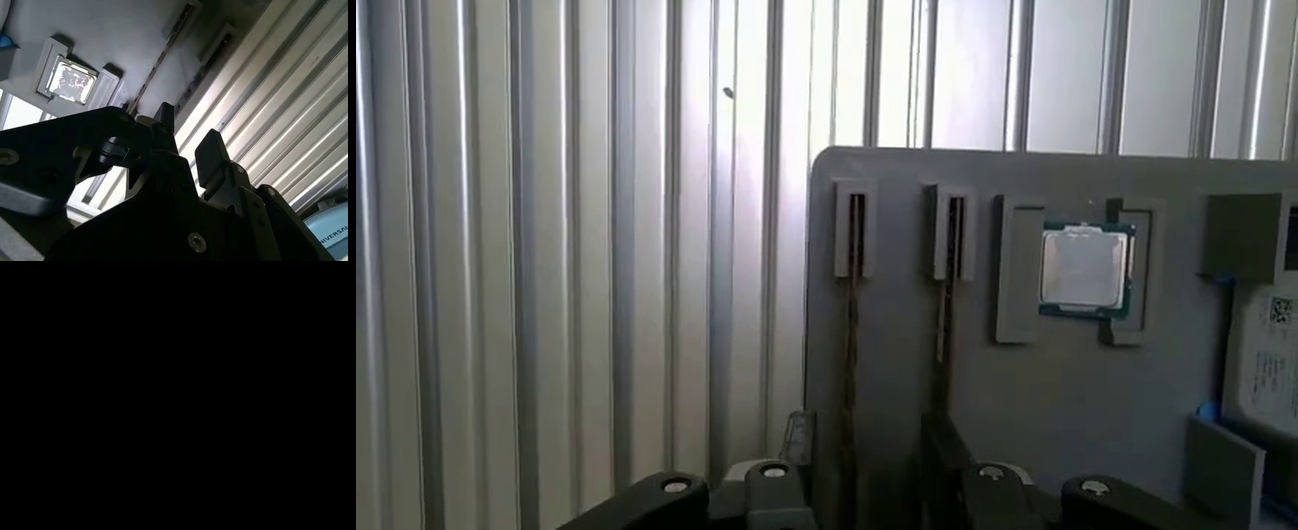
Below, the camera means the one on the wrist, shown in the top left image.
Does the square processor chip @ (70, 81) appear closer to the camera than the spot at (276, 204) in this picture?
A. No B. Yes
A
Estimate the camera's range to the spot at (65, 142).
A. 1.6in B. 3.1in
B
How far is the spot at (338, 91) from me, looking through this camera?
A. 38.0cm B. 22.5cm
B
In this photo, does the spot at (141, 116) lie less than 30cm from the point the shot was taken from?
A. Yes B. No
A
